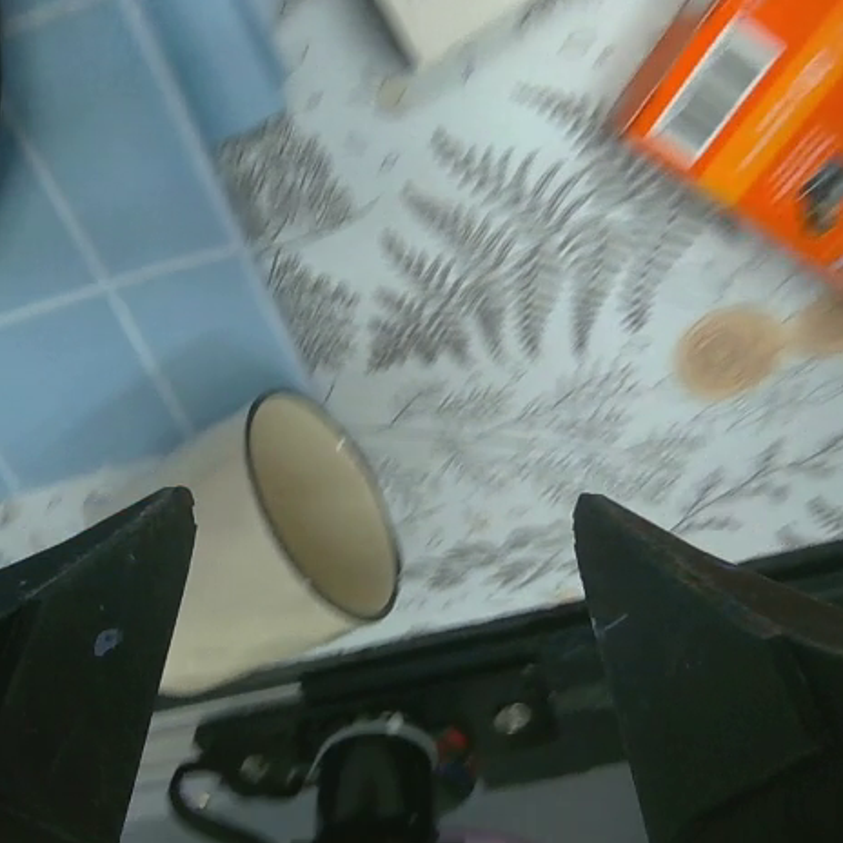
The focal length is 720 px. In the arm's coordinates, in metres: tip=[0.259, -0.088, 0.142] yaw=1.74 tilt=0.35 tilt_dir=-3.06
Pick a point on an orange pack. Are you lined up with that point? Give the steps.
Orange pack: pixel (816, 104)
Where the gripper would land: (376, 294)
Gap right in the image ≈ 0.127 m
Gap up in the image ≈ 0.068 m
Image right, in the arm's axes = (cos(yaw), sin(yaw)) = (cos(1.74), sin(1.74)) = (-0.168, 0.986)
Image up, in the arm's axes = (-sin(yaw), cos(yaw)) = (-0.986, -0.168)
Move = gap right * image right + gap up * image up = 0.127 * (-0.168, 0.986) + 0.068 * (-0.986, -0.168) = (-0.088, 0.114) m
New position = tip + move = (0.259, -0.088) + (-0.088, 0.114) = (0.171, 0.026) m
Distance to move = sqrt((-0.088)^2 + 0.114^2) = 0.144 m
Lined up (within 0.02 m)? 0.144 >= 0.02, so no
